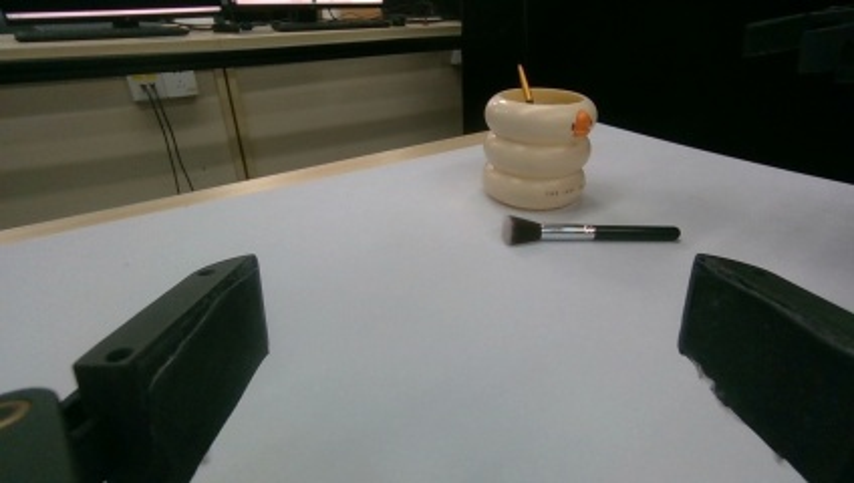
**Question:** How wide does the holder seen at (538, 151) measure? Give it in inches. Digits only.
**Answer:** 3.8

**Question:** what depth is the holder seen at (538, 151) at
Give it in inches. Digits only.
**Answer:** 15.3

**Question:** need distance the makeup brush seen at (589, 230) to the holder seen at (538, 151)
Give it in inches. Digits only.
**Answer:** 3.2

